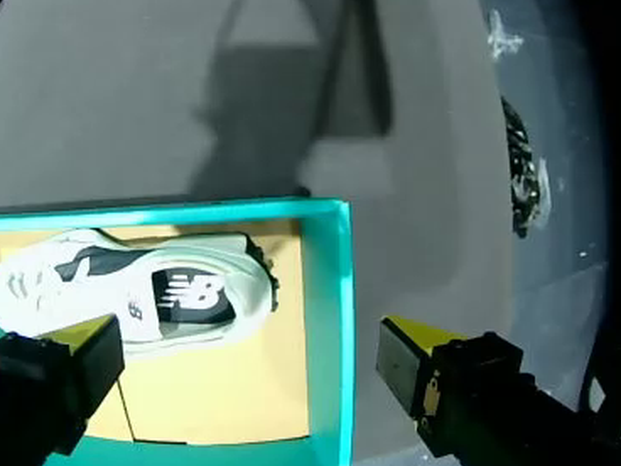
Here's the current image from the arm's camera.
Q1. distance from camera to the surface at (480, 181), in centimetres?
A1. 40.7 centimetres.

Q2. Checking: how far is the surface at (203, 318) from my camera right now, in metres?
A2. It's about 0.295 metres away.

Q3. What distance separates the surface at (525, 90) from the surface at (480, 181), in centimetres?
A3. It's about 135.7 centimetres.

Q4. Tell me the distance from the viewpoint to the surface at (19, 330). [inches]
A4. Looks like 9.6 inches.

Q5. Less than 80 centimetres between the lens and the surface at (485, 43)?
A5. Yes

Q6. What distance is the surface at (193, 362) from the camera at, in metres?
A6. Around 0.349 metres.

